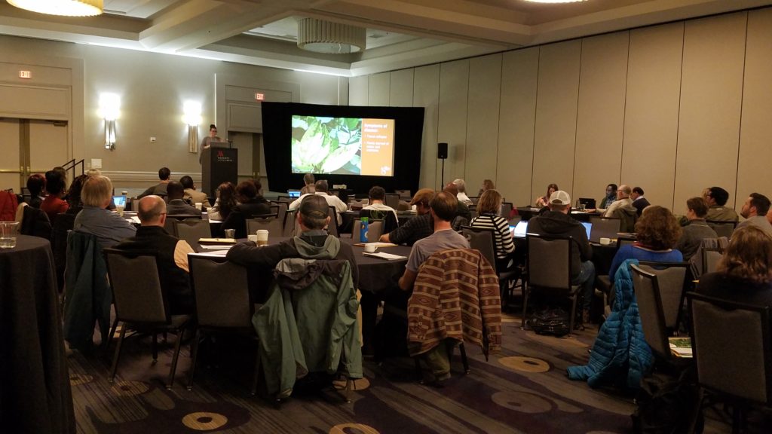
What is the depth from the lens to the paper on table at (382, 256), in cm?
454.7
